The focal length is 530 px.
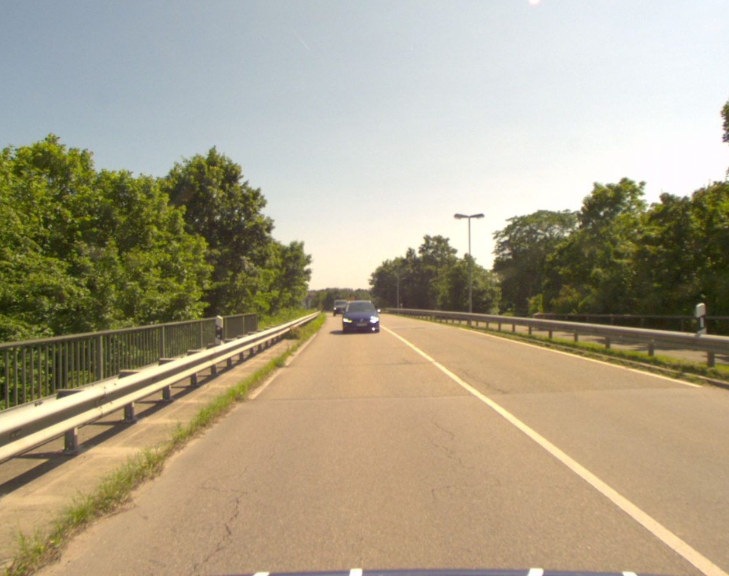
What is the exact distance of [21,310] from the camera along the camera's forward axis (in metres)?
12.5

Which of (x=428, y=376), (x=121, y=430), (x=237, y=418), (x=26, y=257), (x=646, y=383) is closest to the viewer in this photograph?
(x=121, y=430)

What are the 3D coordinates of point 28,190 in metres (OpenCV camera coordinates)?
(-8.17, -2.33, 12.88)

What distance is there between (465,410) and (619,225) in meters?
22.8

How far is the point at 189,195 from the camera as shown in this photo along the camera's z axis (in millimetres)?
26673

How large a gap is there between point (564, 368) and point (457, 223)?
18494 mm

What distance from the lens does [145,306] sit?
12.2m

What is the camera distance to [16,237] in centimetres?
1135

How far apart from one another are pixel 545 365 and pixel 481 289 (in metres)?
35.9

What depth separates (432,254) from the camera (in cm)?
7890

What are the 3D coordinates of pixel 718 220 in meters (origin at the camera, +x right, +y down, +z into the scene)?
(12.59, -2.36, 19.22)

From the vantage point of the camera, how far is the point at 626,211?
104 ft

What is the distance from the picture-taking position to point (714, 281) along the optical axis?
19.5 m

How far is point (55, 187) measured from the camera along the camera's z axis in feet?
50.8

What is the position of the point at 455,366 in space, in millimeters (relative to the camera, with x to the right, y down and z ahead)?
(2379, 2087, 13989)

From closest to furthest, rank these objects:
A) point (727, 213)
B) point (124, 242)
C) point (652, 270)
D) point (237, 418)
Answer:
point (237, 418) < point (124, 242) < point (652, 270) < point (727, 213)

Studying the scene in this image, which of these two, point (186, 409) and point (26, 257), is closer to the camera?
point (186, 409)

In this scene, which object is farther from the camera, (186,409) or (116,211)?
(116,211)

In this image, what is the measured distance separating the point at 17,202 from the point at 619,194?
28.8m

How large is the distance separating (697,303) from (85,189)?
2076 cm

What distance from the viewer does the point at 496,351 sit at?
17.6 m

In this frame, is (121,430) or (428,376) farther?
(428,376)

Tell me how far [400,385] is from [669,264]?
15244 millimetres
